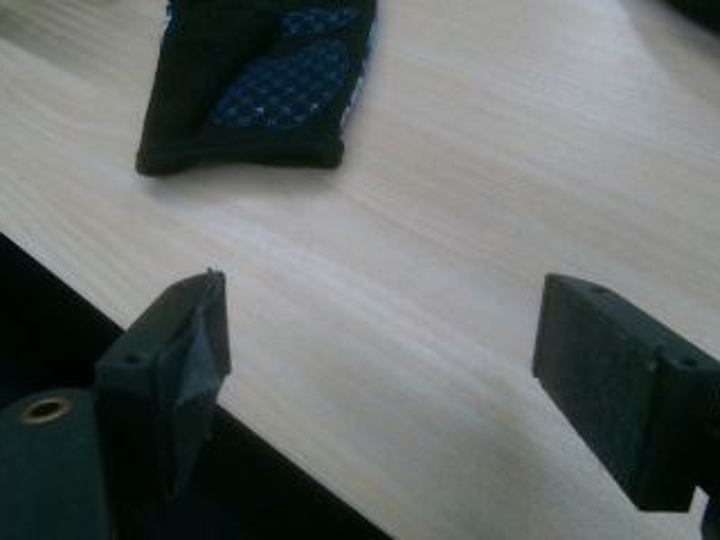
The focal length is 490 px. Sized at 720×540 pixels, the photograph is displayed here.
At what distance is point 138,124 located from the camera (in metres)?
0.183

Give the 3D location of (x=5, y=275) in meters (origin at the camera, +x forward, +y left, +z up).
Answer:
(0.269, 0.203, -0.003)

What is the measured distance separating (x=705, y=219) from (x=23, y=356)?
11.80 inches

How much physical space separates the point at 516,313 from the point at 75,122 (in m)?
0.178

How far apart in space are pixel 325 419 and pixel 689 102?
15.3 centimetres

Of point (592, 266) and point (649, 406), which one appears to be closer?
point (649, 406)

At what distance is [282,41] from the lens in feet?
0.606

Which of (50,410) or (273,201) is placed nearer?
(50,410)

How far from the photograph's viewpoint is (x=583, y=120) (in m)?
0.164

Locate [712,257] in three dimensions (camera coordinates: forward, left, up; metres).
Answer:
(0.138, -0.096, 0.003)

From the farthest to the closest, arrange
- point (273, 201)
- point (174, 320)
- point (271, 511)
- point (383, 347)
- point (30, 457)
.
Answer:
point (271, 511) > point (273, 201) > point (383, 347) > point (174, 320) > point (30, 457)

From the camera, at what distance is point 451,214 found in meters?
0.152

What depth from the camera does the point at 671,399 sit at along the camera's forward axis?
0.066m

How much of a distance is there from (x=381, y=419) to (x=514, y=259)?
5.9 centimetres

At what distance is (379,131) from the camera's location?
0.556ft

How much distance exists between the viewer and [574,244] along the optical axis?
0.470 ft

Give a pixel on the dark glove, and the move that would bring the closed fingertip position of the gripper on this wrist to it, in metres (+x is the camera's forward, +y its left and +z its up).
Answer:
(253, 86), offset (0.060, 0.042, 0.072)

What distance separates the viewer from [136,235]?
15.9cm
